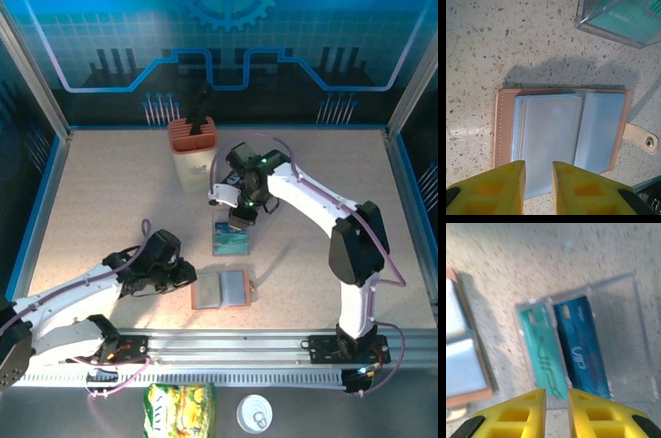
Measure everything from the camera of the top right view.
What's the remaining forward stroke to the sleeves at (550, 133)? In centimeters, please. 5.6 centimeters
